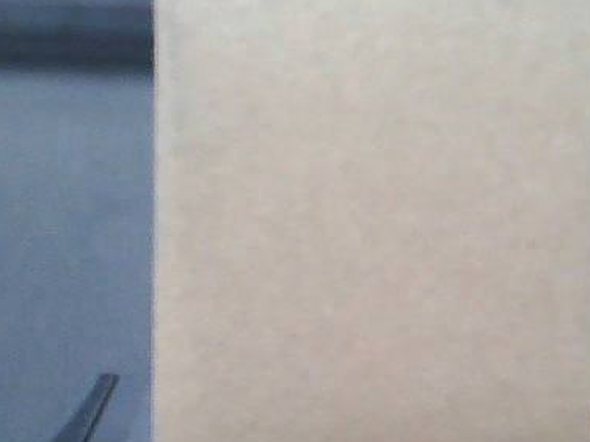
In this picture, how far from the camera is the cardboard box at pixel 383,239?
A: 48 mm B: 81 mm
B
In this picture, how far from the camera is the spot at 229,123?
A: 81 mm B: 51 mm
A
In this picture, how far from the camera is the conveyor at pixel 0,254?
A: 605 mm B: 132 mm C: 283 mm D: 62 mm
A
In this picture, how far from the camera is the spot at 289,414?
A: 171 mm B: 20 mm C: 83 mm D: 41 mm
C
